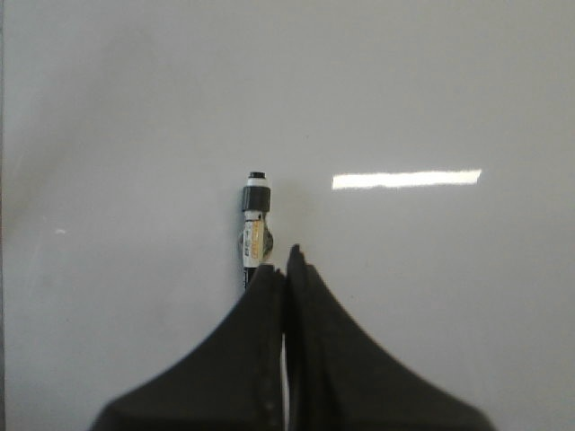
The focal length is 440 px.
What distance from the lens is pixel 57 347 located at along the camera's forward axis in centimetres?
39.2

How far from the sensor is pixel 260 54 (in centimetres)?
40.1

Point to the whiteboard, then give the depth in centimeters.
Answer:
(431, 90), 39.2 centimeters

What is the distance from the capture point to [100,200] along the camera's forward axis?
39.6 centimetres

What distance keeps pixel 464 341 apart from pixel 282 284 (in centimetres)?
31.5

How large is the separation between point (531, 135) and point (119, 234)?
0.37 metres

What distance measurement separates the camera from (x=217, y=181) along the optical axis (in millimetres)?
393

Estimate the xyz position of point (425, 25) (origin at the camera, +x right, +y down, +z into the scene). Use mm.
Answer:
(123, -152, 397)

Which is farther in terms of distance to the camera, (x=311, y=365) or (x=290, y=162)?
(x=290, y=162)

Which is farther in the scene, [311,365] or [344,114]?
[344,114]

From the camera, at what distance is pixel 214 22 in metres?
0.40

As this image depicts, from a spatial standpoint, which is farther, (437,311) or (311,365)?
(437,311)

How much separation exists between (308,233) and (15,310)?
0.882 ft

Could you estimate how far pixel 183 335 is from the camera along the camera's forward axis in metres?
0.39

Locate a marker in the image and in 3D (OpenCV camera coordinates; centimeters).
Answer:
[256, 202], at (-2.4, 0.5, 33.9)

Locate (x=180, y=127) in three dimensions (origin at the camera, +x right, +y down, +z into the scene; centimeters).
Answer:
(-9.7, -6.1, 39.7)

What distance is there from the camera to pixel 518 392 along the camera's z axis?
0.37 meters

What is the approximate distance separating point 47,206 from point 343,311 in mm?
377

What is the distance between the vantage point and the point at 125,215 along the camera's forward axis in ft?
1.29
